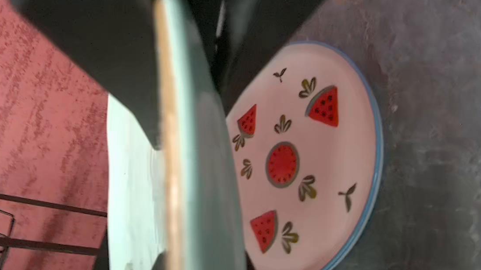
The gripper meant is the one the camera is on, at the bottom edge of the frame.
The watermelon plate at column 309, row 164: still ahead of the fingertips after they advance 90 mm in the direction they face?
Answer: Yep.
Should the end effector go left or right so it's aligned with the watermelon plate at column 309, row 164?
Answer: Right, judging by the image.
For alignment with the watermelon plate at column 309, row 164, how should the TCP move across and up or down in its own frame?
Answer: Move 91 mm to the right and 70 mm down.
